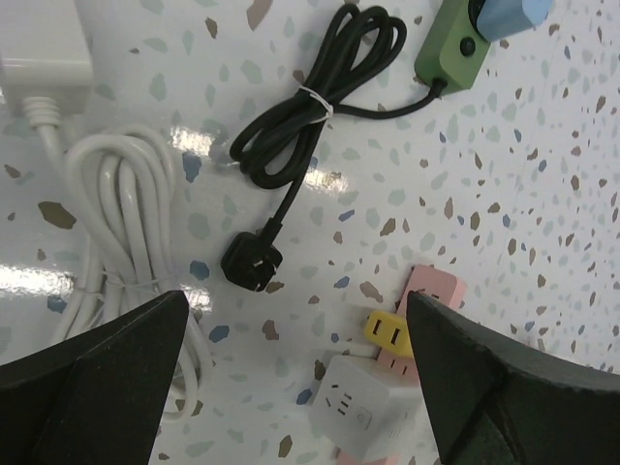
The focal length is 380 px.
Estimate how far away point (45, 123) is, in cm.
15.9
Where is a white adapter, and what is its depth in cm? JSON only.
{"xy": [366, 406], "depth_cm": 27.5}
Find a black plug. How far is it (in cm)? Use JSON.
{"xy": [250, 262], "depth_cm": 25.9}
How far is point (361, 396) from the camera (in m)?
0.280
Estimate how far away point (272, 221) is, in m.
0.267
